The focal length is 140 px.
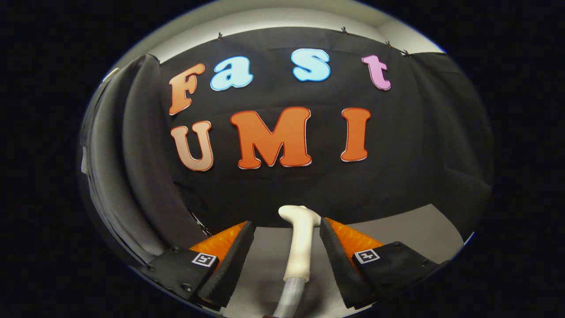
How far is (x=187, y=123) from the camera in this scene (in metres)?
0.66

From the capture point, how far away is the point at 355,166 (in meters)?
0.74

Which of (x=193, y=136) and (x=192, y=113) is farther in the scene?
(x=193, y=136)

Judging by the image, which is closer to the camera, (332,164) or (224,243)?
(224,243)

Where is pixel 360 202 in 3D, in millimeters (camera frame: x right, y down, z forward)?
(488, 286, 828)

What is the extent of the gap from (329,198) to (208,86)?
1005 mm

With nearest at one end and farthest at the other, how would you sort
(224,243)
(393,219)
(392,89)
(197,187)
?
1. (224,243)
2. (393,219)
3. (392,89)
4. (197,187)

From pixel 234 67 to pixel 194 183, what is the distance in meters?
0.84

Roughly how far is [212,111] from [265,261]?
76.1 cm

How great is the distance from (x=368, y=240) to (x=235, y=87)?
78.7 cm

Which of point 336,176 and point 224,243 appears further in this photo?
point 336,176

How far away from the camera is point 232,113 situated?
0.64 meters

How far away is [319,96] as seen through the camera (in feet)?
2.00

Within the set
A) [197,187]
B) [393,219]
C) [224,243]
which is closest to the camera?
[224,243]

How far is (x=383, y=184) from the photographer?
30.95 inches

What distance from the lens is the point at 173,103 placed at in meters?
0.60

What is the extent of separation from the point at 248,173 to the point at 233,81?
22.18 inches

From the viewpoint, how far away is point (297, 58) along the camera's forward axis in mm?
537

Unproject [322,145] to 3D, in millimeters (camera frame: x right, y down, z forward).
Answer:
(181, -113, 703)

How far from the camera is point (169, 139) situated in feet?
2.31

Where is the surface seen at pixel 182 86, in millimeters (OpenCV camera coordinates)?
(-621, -538, 566)

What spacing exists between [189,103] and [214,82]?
0.20 metres

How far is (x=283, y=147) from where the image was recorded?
0.71 metres
